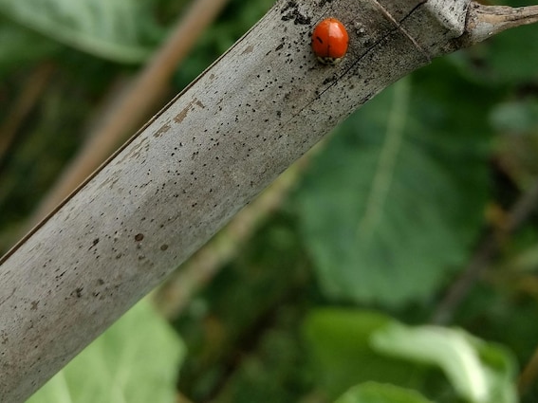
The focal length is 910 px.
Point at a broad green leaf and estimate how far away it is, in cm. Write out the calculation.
Position in the image: (398, 191)
Opposite edges: (347, 299), (452, 71)
Apparent size = √((452 − 347)² + (299 − 71)²) = 251 px
Real size ≈ 9.8 cm
Depth = focal length × real size / apparent size = 910 × 9.8 / 251 = 35.5 cm
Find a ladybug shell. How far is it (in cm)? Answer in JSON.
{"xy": [329, 41], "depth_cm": 11.1}
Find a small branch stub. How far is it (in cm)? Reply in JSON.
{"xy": [495, 21], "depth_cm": 11.5}
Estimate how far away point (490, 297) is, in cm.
41.5
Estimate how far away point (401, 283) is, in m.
0.341
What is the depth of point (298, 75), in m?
0.113
